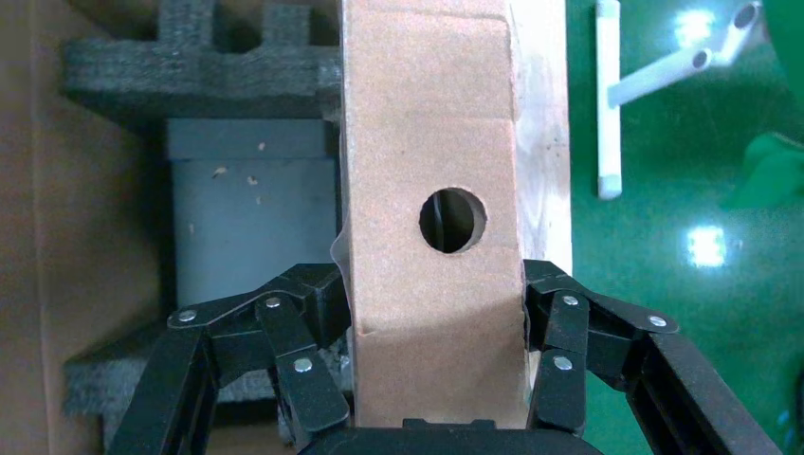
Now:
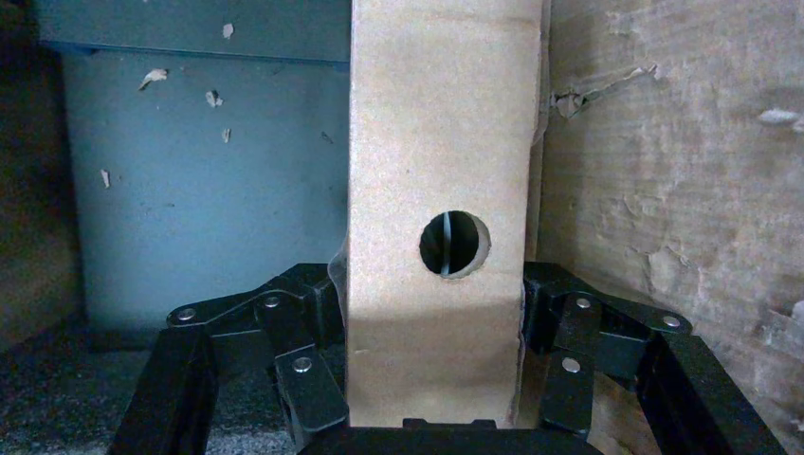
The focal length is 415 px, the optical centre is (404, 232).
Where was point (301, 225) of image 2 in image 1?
[301, 250]
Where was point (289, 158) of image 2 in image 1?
[294, 211]
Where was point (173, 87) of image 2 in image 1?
[230, 176]
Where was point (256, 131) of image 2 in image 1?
[275, 197]
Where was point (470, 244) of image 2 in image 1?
moved
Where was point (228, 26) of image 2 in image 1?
[262, 143]
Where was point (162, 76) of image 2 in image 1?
[224, 170]
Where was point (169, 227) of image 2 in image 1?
[225, 254]
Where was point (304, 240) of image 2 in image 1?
[303, 259]
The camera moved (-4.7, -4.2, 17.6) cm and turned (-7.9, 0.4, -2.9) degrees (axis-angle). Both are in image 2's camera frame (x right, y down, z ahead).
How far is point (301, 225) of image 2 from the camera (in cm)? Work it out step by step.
In image 1: (301, 250)
Lens distortion: small
Corrected for the turn = (301, 250) rotated by (7.9, -0.4, 2.9) degrees = (298, 187)
Shift in y = 187 − 225 = -38 px
Pixels from centre = 187 − 232 = -45 px
Depth = (focal length × move down − pixels from centre × move ahead) / shift = (415 × (-4.2) − (-45) × 17.6) / (-38) = (-1743 − (-792)) / (-38) = -951 / (-38) = 25.0 cm
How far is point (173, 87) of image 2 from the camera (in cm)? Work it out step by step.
In image 1: (230, 176)
Lens distortion: small
Corrected for the turn = (230, 176) rotated by (7.9, -0.4, 2.9) degrees = (226, 107)
Shift in x = 226 − 173 = 53 px
Pixels from centre = 226 − 404 = -178 px
Depth = (focal length × move right − pixels from centre × move ahead) / shift = (415 × (-4.7) − (-178) × 17.6) / 53 = (-1950.5 − (-3132.8)) / 53 = 1182.3 / 53 = 22.3 cm
